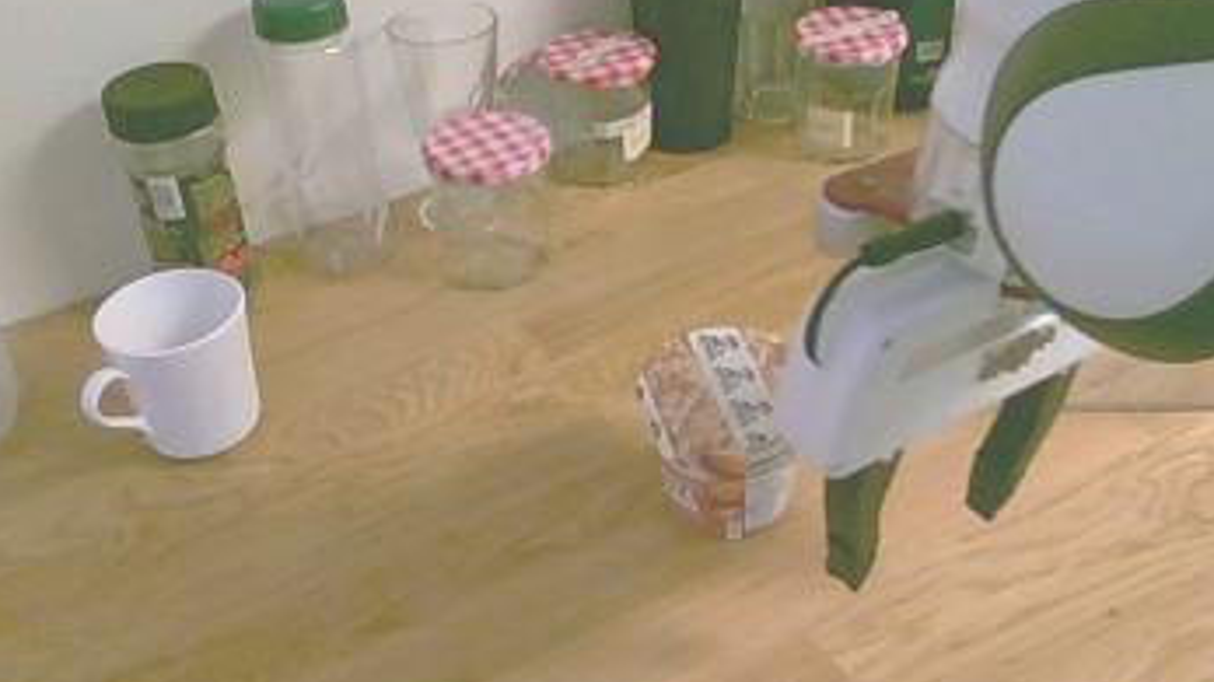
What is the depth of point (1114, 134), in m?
0.34
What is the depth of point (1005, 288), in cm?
51.4
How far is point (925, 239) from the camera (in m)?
0.49
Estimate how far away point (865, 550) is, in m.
0.59
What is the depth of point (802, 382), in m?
0.51
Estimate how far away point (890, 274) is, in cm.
49.4
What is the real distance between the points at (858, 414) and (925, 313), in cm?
4.5
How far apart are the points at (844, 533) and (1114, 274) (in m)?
0.27
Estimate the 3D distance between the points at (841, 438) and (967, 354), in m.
0.07
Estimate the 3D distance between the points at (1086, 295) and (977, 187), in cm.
12.9
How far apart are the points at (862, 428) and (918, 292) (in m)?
0.06
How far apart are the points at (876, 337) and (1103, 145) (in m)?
0.15
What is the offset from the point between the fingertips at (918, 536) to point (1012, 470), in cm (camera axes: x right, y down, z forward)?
4.2, -3.1, -0.5
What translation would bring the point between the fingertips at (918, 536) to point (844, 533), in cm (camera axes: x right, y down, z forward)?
-4.2, -0.7, -4.2
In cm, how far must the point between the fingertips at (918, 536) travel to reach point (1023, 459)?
6.0
